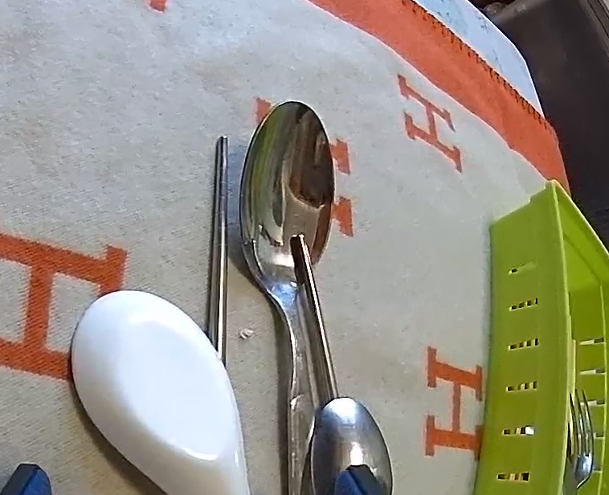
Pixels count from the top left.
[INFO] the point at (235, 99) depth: 181 millimetres.
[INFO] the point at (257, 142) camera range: 154 millimetres.
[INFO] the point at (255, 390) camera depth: 147 millimetres.
